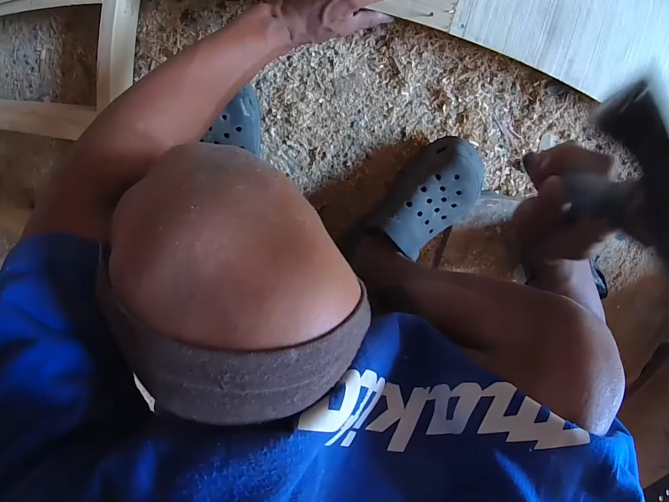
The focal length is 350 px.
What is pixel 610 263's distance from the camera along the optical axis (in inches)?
25.05

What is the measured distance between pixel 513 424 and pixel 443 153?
1.270 ft

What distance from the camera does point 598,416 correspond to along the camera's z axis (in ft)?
0.50

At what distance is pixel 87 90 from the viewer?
438mm

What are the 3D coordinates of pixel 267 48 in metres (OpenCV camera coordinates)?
(-0.065, -0.187, 0.282)

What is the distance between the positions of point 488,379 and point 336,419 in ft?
0.36

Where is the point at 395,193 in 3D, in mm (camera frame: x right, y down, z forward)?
(94, -88, 535)

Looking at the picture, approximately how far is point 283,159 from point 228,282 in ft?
1.42

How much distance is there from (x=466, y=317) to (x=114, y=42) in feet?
1.73

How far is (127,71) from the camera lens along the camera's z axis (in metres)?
0.40

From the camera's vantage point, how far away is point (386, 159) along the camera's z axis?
1.685 ft

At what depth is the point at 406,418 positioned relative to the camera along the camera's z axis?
0.20 m

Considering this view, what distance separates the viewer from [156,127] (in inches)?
8.67

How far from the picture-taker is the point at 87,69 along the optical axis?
411 millimetres

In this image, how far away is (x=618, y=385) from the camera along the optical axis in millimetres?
163

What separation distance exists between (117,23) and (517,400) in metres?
0.57

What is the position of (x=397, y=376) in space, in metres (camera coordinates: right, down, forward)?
(0.041, 0.085, 0.220)

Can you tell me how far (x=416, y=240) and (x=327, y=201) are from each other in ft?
0.52
